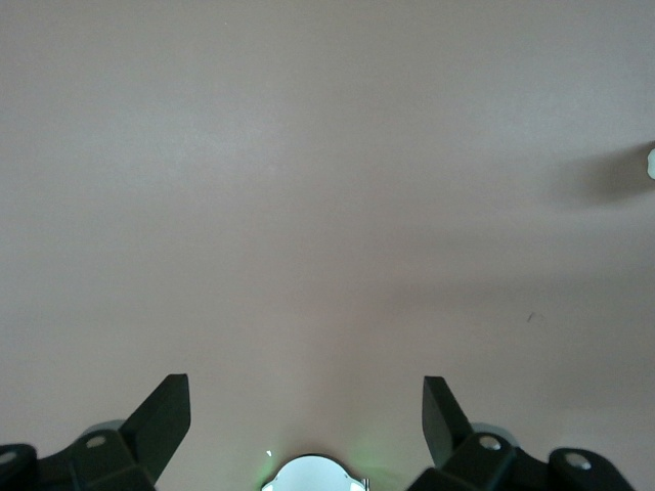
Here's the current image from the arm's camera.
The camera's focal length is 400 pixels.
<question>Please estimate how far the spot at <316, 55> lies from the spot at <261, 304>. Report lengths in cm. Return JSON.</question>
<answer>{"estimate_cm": 40.6}</answer>
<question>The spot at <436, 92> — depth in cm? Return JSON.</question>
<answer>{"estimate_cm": 61.3}</answer>
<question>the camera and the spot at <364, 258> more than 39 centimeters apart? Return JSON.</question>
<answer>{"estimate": true}</answer>
